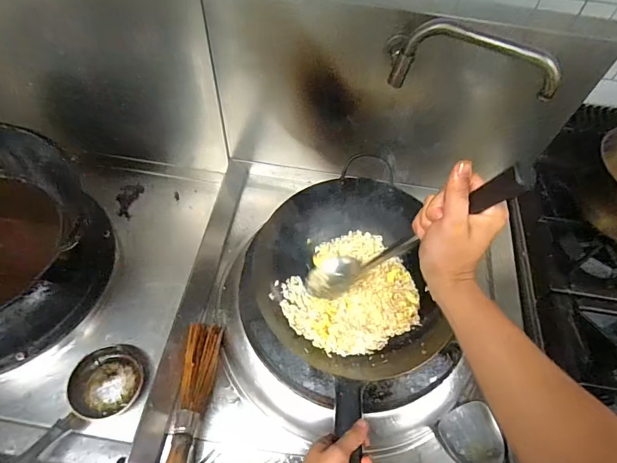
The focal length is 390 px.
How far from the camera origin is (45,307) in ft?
2.262

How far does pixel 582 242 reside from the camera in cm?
71.6

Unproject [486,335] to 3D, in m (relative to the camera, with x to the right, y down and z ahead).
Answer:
(0.161, 0.094, 0.345)

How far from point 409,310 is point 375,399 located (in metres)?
0.168

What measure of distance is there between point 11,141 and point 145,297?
1.182 feet

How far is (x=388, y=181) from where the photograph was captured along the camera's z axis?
68.2 centimetres

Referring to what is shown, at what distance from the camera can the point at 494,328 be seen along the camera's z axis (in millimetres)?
343

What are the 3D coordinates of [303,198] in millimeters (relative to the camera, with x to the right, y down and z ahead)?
(-9, -55, 667)

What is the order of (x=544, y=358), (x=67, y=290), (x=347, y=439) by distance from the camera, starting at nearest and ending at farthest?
(x=544, y=358) → (x=347, y=439) → (x=67, y=290)

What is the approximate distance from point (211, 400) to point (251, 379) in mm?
73

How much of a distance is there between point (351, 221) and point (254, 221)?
0.754 ft

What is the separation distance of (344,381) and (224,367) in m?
0.232

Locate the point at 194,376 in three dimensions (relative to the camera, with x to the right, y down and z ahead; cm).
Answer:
(-17.8, 22.6, 60.0)

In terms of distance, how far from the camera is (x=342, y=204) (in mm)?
698

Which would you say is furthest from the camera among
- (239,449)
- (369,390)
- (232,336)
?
(232,336)

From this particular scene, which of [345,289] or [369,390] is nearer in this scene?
[369,390]

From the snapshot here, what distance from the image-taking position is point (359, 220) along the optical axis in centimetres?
71.5

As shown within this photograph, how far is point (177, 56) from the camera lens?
4.040ft

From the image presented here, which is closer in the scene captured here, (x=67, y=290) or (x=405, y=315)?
(x=405, y=315)

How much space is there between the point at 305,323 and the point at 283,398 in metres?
0.134

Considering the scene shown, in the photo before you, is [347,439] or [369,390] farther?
[369,390]

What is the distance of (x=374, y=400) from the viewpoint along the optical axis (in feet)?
1.746

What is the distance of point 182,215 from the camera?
2.909 ft
